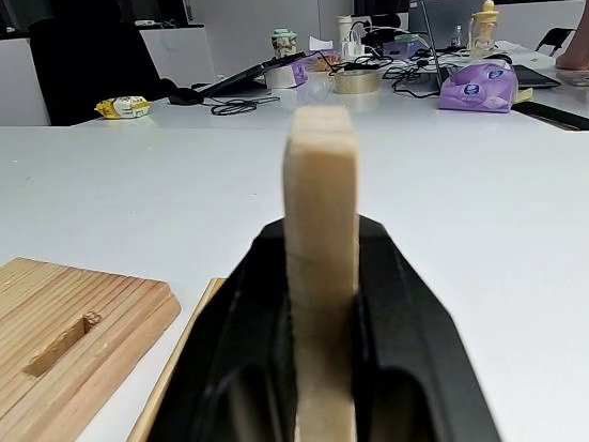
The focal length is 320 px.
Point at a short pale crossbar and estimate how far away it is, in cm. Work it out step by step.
Location: (321, 249)
Edges: (287, 273), (358, 273)
Apparent size = 358 - 287 = 71 px
Actual size ≈ 1.4 cm
Distance = focal length * actual size / apparent size = 320 * 1.4 / 71 = 6.3 cm
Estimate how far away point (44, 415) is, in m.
0.125
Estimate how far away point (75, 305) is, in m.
0.169
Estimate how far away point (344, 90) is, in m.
0.657
